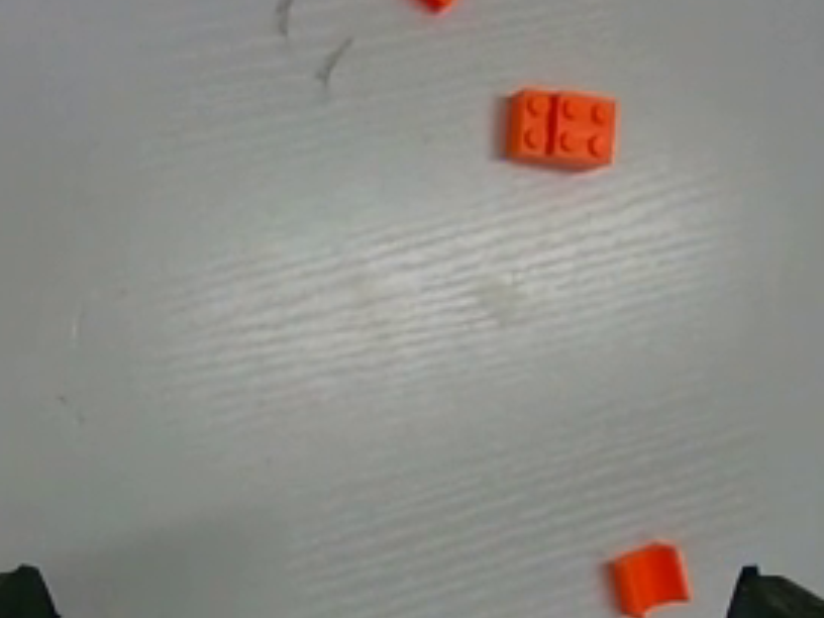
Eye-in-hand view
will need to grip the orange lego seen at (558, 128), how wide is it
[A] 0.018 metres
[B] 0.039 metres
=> A
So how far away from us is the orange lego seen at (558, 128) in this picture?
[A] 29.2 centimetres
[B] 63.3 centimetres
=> A
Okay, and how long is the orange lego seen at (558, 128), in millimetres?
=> 26 millimetres
